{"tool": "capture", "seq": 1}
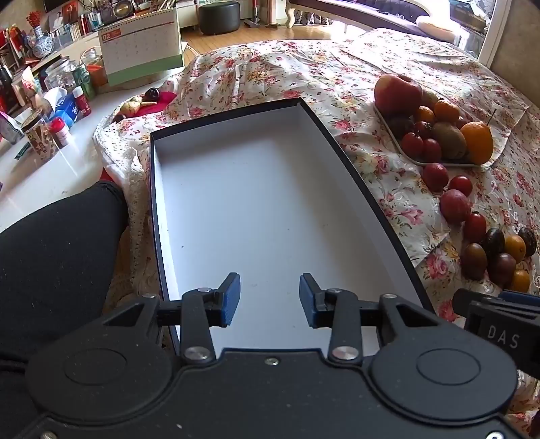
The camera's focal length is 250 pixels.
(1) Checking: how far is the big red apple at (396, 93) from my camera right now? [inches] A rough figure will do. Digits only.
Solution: 11
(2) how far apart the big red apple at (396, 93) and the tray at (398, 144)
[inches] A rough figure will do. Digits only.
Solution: 3
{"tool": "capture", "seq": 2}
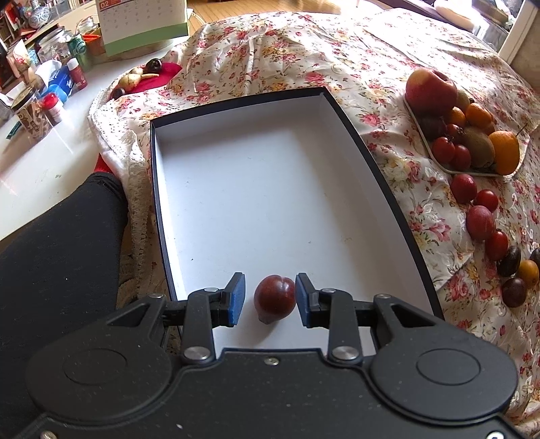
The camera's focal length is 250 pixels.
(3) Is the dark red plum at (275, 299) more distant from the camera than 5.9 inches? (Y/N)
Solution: Y
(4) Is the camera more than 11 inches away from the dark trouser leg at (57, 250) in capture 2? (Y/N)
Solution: N
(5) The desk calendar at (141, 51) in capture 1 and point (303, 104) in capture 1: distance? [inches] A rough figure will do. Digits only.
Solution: 23
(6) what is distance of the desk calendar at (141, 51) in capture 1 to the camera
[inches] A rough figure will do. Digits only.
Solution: 21
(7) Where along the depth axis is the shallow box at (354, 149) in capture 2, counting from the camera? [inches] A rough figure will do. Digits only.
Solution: 10
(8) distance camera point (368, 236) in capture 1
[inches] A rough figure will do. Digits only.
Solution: 10
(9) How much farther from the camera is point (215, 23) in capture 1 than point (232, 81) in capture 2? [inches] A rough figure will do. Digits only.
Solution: 50
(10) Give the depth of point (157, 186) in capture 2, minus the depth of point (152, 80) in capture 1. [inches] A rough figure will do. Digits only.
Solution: -16
